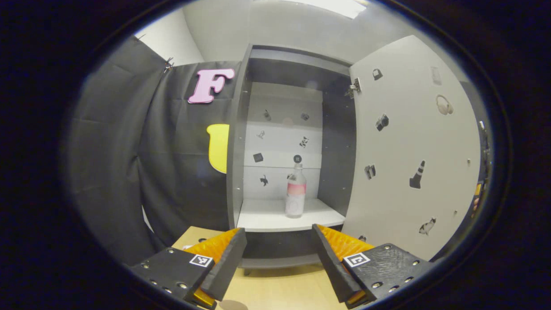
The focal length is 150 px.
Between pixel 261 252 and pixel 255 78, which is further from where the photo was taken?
pixel 255 78

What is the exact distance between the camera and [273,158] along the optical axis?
63.4cm

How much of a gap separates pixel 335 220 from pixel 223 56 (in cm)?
248.1

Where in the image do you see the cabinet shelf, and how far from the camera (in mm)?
(270, 214), 466 mm

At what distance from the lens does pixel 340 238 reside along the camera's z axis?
0.332 feet

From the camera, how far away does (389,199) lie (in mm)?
233

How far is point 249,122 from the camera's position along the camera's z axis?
2.034 feet

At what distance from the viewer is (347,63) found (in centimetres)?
36.3

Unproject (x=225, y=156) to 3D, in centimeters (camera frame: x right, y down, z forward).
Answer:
(-28.4, 0.6, 76.6)

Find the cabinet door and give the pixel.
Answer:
[413, 146]

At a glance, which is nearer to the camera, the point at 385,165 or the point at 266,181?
the point at 385,165

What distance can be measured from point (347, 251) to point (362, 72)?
50.5cm

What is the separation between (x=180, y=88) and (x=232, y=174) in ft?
3.00

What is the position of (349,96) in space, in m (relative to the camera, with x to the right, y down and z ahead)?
(0.263, -0.238, 0.420)

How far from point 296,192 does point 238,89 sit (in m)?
0.38

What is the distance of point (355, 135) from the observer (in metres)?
0.40

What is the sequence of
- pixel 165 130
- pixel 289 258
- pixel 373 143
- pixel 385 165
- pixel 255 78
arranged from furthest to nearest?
pixel 165 130 → pixel 255 78 → pixel 289 258 → pixel 373 143 → pixel 385 165

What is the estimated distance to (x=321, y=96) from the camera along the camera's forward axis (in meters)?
0.66

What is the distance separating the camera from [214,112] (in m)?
0.79
